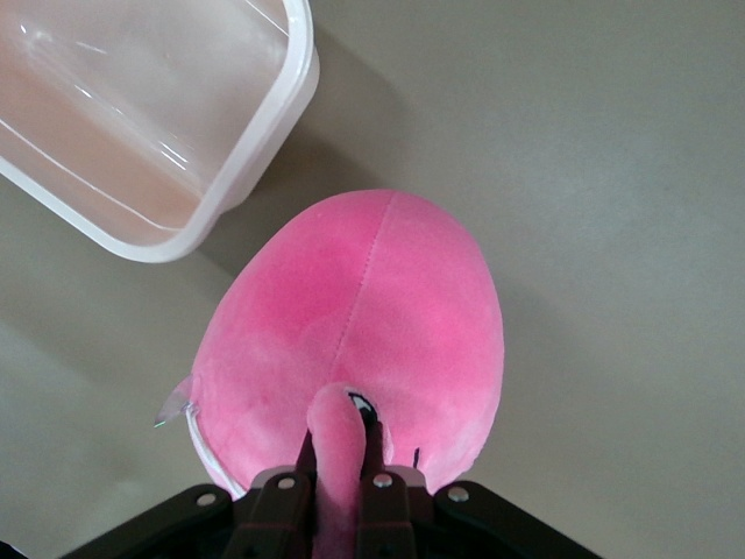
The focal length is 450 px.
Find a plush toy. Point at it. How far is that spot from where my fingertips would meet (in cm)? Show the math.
Where the fingertips would meet: pixel (345, 445), depth ≈ 16.4 cm
Plush toy: pixel (368, 299), depth ≈ 19.2 cm
Ahead = object depth − fingertip depth = 19.2 − 16.4 = 2.8 cm
Right of the fingertips ≈ 0.8 cm
Down from the fingertips ≈ -5.2 cm
Distance = √(ahead² + right² + down²) = √(2.8² + 0.8² + (-5.2)²) = 6.0 cm
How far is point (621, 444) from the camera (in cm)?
47.9
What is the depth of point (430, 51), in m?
0.400
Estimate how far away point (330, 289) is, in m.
0.194
